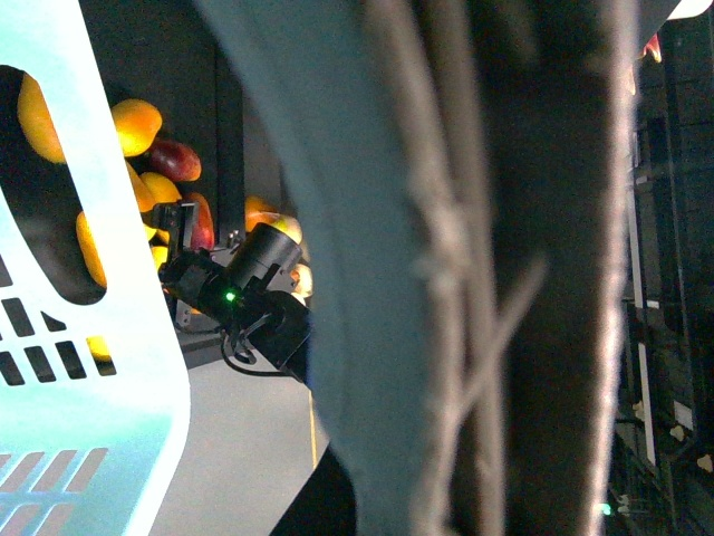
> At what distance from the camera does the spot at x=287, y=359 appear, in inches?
16.4 inches
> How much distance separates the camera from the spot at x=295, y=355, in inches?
16.5 inches
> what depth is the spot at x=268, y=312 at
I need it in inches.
17.2 inches
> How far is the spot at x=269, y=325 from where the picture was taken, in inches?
17.0 inches
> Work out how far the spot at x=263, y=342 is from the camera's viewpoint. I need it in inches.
16.9 inches
